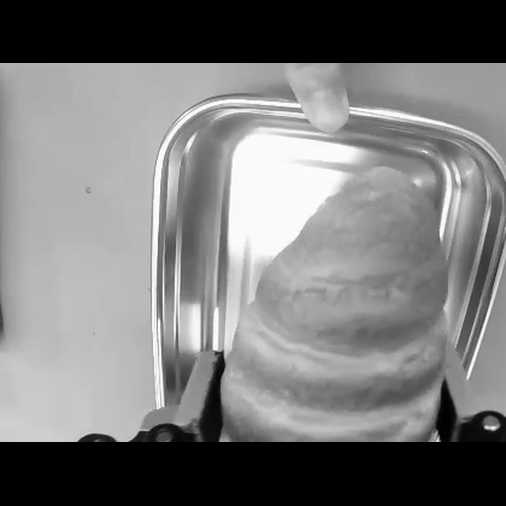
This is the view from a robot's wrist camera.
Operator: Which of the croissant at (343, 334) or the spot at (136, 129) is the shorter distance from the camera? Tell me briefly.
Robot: The croissant at (343, 334) is closest.
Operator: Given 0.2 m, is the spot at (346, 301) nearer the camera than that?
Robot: Yep
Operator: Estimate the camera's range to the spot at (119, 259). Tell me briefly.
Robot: Depth: 0.231 m.
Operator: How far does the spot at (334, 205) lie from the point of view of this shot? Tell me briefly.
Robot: Around 0.100 m.
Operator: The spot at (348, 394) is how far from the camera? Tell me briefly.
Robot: It's roughly 0.096 m from the lens.
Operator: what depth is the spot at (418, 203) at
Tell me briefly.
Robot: Roughly 0.097 m from the viewpoint.
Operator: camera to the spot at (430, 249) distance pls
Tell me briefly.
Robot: Close to 0.097 m.
